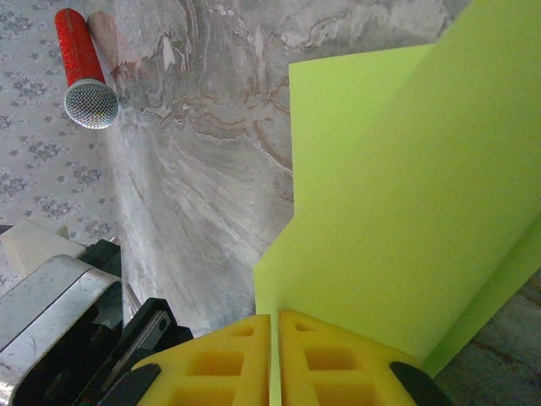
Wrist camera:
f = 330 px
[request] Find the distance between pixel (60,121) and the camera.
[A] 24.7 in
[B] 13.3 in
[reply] A
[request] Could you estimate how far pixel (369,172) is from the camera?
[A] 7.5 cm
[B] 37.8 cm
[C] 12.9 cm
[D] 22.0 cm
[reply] A
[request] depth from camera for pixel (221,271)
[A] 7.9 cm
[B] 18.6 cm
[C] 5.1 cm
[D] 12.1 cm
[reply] B
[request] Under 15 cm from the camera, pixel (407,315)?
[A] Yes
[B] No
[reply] A
